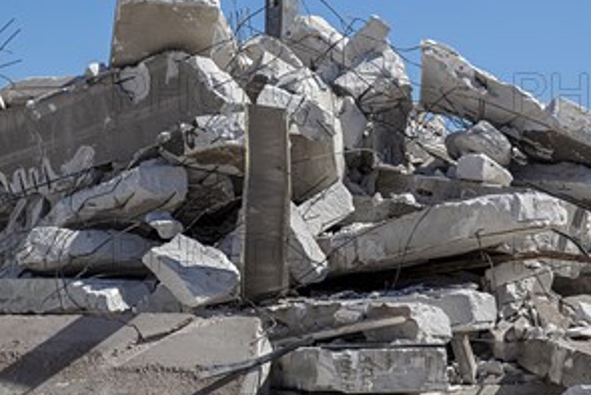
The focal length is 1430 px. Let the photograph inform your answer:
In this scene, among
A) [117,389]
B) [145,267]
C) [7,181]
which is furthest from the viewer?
[7,181]

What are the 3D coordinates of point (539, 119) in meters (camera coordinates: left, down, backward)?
(-1.85, -0.59, -10.84)

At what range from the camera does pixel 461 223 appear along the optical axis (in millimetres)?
8877

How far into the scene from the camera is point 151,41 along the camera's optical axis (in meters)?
10.2

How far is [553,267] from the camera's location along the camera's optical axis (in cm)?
967

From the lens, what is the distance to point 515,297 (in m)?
9.08

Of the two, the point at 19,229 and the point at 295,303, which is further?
the point at 19,229

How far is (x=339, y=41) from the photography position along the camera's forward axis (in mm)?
11648

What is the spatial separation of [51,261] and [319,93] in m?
2.41

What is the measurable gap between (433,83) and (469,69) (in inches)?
11.8

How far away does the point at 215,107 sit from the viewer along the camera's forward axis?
992cm

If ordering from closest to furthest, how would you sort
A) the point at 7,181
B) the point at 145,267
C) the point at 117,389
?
the point at 117,389 → the point at 145,267 → the point at 7,181

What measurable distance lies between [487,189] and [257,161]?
1.94 m

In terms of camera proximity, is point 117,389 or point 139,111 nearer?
point 117,389

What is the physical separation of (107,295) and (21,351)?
777 millimetres

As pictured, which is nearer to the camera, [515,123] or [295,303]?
[295,303]

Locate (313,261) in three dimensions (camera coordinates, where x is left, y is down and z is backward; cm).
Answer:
(-11, 40, -893)

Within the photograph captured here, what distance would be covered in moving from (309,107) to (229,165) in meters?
0.67

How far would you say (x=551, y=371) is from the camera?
8.46m

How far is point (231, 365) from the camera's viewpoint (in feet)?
25.4

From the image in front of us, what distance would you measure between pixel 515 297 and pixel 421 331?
1.48 metres

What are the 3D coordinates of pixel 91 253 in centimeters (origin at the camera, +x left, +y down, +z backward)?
(132, 36, -927)

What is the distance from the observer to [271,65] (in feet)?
35.2
